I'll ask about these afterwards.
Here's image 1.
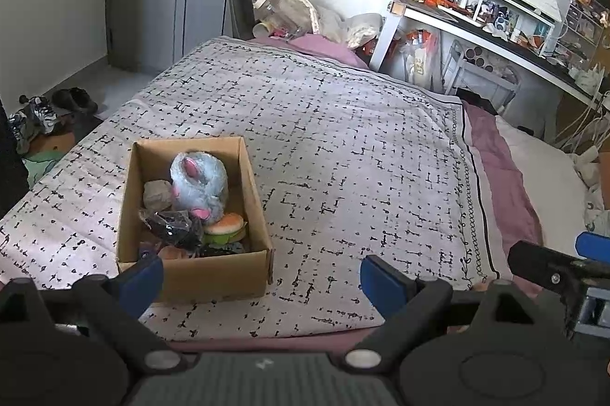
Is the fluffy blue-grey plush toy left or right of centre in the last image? left
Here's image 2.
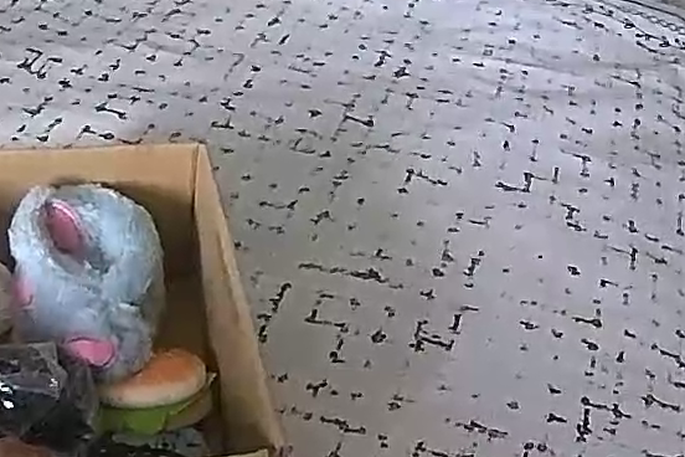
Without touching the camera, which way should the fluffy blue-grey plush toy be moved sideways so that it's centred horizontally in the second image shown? right
